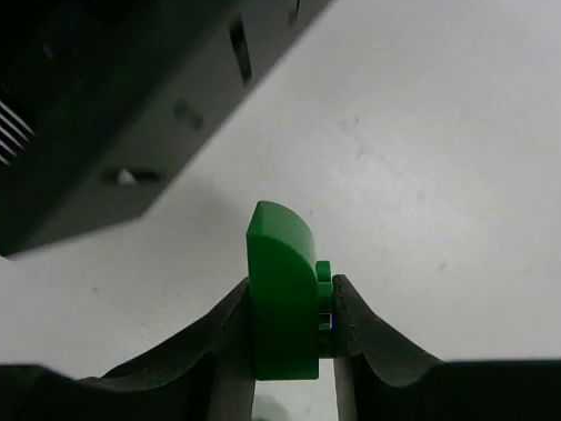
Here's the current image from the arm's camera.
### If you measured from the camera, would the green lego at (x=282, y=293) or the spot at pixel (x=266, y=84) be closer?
The green lego at (x=282, y=293).

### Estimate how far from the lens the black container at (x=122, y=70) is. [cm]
Approx. 12.9 centimeters.

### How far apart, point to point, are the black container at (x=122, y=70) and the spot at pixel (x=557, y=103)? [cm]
Approx. 25.6 centimeters.

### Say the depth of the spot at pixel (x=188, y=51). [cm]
Approx. 13.0 centimeters.

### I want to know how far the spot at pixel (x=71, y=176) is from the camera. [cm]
Approx. 13.1 centimeters.

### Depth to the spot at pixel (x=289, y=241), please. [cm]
Approx. 12.8 centimeters.

